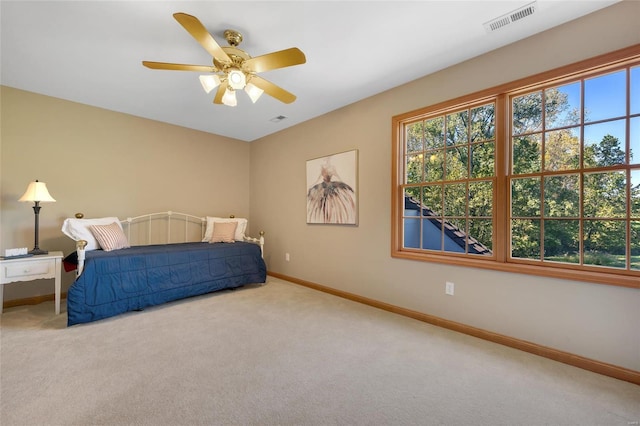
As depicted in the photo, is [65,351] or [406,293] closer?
[65,351]

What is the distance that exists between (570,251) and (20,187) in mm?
5582

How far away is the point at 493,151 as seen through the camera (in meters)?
2.46

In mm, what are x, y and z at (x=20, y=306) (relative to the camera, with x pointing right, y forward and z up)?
(-3434, 3078, -1072)

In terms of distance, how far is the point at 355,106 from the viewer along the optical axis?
3.44 metres

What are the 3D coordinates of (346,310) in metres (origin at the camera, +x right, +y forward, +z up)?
(0.30, 3.07, -1.11)

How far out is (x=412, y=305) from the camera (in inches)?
113

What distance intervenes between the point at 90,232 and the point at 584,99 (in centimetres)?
496

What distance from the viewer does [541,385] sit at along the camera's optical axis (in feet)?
5.67

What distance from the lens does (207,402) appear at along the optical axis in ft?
5.05

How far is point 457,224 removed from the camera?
2713mm

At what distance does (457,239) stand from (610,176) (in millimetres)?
1173

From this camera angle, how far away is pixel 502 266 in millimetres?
2285

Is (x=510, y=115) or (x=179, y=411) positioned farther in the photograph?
(x=510, y=115)

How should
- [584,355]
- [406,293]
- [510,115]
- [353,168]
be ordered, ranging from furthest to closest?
[353,168]
[406,293]
[510,115]
[584,355]

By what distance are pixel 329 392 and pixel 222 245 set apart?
2.68 m

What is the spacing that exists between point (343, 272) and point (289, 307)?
852 millimetres

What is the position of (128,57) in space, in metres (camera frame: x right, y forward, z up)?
(-1.75, 2.46, 1.42)

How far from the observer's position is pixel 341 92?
124 inches

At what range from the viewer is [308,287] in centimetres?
400

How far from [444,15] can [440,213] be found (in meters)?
1.72

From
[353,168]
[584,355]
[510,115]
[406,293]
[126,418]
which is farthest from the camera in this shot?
[353,168]
